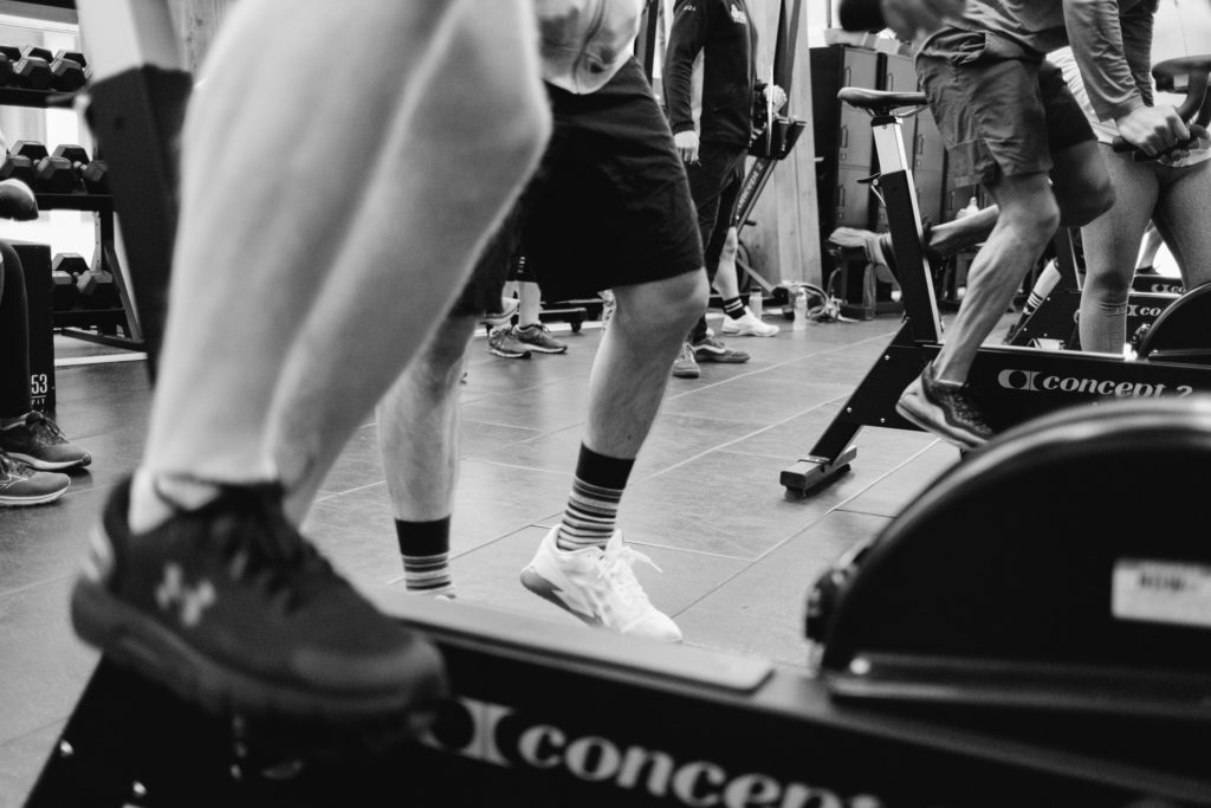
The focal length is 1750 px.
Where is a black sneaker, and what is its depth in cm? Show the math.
Pixel: (246, 618)
Edges: (90, 553), (442, 691)
Apparent size = √((442 - 90)² + (691 - 553)²) = 378 px
True size ≈ 33.5 cm
Depth = focal length · true size / apparent size = 1750 · 33.5 / 378 = 155.1 cm
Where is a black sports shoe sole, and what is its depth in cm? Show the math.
Pixel: (243, 687)
Edges: (76, 628), (435, 716)
Apparent size = √((435 - 76)² + (716 - 628)²) = 370 px
True size ≈ 32.6 cm
Depth = focal length · true size / apparent size = 1750 · 32.6 / 370 = 154.2 cm
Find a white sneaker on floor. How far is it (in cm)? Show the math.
Pixel: (598, 588)
Edges: (535, 554), (681, 633)
Apparent size = √((681 - 535)² + (633 - 554)²) = 166 px
True size ≈ 23.8 cm
Depth = focal length · true size / apparent size = 1750 · 23.8 / 166 = 250.9 cm
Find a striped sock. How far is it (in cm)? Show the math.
Pixel: (594, 501)
Edges: (575, 549), (608, 457)
Apparent size = √((608 - 575)² + (549 - 457)²) = 98 px
True size ≈ 14.3 cm
Depth = focal length · true size / apparent size = 1750 · 14.3 / 98 = 255.4 cm
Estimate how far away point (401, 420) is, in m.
2.340
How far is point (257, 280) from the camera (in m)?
1.562
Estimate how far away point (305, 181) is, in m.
1.563
